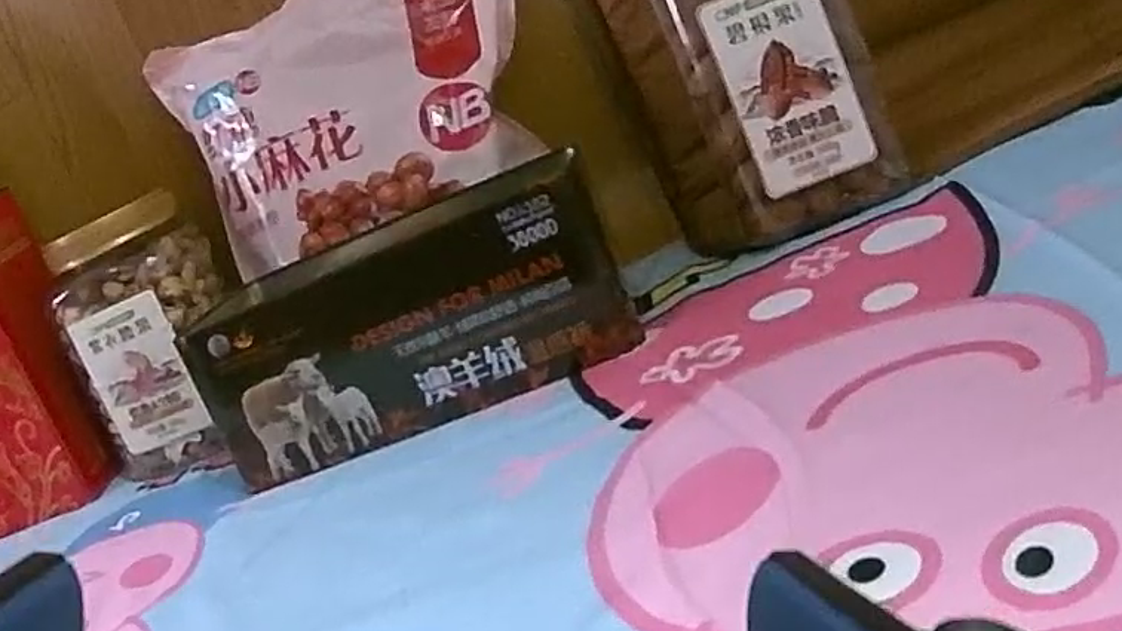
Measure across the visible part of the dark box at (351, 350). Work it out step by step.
Physical span ≈ 19.8 cm
Edge pixels: (211, 409), (605, 245)
Span in the image = √((605 - 211)² + (409 - 245)²) = 427 px
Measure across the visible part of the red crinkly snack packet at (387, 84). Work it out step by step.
Physical span ≈ 20.3 cm
Edge pixels: (209, 170), (514, 23)
Span in the image = √((514 - 209)² + (170 - 23)²) = 339 px
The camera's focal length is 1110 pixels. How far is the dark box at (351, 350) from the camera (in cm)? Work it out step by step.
Distance = focal length · physical span / span in the image = 1110 · 19.8 / 427 = 51.5 cm
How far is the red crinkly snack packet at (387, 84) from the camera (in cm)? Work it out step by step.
Distance = focal length · physical span / span in the image = 1110 · 20.3 / 339 = 66.5 cm
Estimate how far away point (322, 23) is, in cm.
65.4
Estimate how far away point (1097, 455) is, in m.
0.243
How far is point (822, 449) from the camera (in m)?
0.317
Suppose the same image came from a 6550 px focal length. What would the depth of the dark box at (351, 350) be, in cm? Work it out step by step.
Distance = focal length · physical span / span in the image = 6550 · 19.8 / 427 = 303.7 cm
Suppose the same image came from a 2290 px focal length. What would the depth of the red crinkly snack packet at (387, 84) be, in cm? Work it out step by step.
Distance = focal length · physical span / span in the image = 2290 · 20.3 / 339 = 137.1 cm
